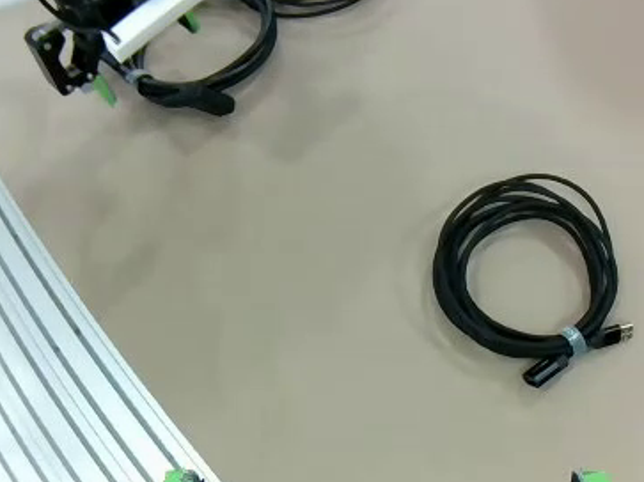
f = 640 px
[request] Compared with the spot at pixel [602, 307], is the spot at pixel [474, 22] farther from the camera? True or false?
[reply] true
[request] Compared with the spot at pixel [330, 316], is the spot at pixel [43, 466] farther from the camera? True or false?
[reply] true
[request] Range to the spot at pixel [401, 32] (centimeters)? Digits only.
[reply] 56.0
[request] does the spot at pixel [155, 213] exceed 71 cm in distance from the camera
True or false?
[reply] false
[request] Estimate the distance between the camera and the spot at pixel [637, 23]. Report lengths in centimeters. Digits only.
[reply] 54.8
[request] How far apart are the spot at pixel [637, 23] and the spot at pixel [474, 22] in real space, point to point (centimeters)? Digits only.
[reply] 16.4
